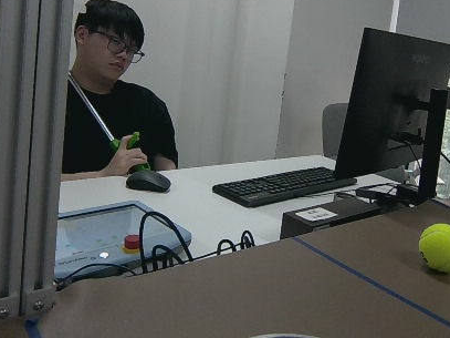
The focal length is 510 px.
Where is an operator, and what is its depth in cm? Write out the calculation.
Pixel: (112, 100)
Edge pixels: (119, 2), (119, 175)
Size in pixels = 175 - 2 = 173 px
Physical size ≈ 49.5 cm
Distance = focal length · physical size / size in pixels = 510 · 49.5 / 173 = 145.9 cm
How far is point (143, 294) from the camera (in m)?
0.591
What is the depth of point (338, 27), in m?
2.686
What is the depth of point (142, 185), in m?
1.253
